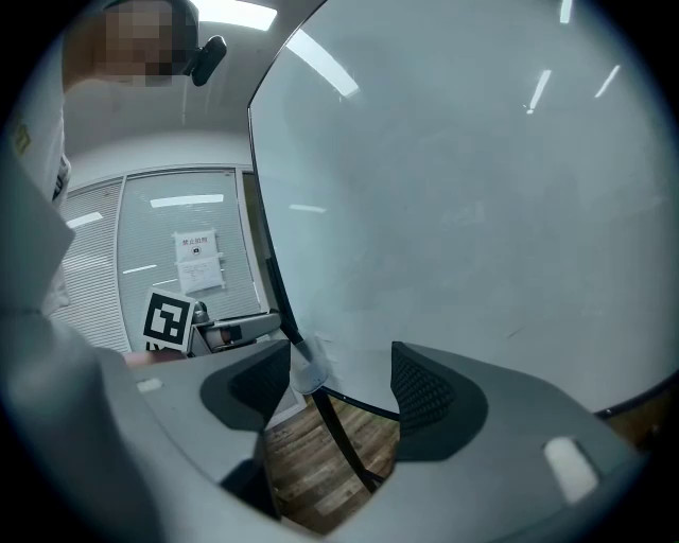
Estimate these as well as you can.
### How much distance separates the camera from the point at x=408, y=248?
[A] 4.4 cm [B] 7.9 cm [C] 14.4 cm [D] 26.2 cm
C

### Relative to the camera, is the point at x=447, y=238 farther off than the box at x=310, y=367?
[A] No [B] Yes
A

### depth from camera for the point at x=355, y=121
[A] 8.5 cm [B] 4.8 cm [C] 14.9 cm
C

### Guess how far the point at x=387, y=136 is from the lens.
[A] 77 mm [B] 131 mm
B

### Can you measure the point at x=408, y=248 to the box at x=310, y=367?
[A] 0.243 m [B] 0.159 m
A

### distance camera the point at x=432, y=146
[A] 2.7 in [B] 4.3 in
B

